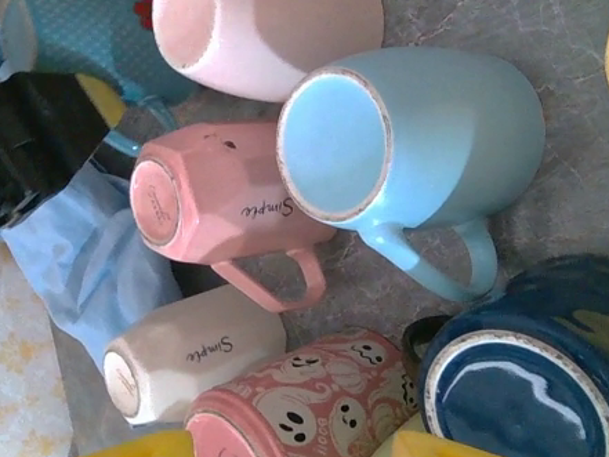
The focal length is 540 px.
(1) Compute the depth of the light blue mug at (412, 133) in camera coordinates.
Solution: 18.9 cm.
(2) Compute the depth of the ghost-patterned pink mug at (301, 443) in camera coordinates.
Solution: 24.9 cm.
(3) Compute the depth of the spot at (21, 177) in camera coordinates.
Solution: 26.5 cm.
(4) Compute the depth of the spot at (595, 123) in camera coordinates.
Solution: 23.5 cm.
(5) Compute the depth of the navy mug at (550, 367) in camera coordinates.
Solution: 17.8 cm.
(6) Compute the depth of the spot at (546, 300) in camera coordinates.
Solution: 20.0 cm.
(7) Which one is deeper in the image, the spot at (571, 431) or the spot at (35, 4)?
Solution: The spot at (35, 4).
